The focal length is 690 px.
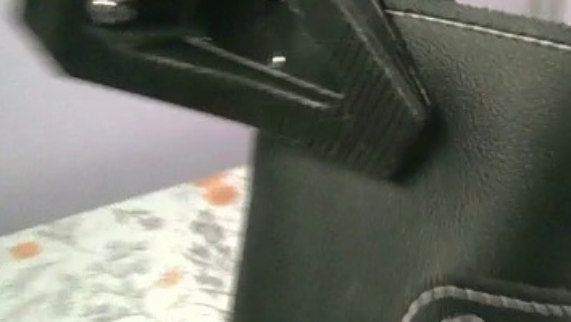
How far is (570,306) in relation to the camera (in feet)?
0.344

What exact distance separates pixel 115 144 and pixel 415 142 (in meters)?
0.607

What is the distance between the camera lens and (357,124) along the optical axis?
11.5 cm

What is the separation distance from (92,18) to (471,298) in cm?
8.6

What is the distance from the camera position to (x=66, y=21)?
0.140 meters

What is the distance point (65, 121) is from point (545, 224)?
24.02 inches

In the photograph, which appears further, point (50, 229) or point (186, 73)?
point (50, 229)

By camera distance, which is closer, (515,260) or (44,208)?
(515,260)

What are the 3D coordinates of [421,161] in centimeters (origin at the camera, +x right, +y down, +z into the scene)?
(2.3, 0.0, 11.3)

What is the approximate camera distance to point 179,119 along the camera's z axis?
0.701m

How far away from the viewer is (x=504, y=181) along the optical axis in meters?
0.105

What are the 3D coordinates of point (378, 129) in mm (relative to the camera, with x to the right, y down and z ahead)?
(15, -5, 113)

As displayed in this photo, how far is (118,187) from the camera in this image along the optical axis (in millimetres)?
721

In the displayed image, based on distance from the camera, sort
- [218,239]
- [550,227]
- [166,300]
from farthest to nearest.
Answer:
[218,239]
[166,300]
[550,227]

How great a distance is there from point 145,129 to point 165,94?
22.35 inches

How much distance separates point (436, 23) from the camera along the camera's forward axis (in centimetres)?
11.0

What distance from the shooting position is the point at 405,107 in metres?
0.109

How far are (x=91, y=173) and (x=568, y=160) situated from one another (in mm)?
640

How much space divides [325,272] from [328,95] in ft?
0.104

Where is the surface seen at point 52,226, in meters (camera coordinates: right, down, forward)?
(-0.197, 0.057, 0.661)

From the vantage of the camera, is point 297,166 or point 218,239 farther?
point 218,239

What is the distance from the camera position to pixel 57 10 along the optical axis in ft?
0.460

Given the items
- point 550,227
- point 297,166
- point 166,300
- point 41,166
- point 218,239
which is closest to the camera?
point 550,227
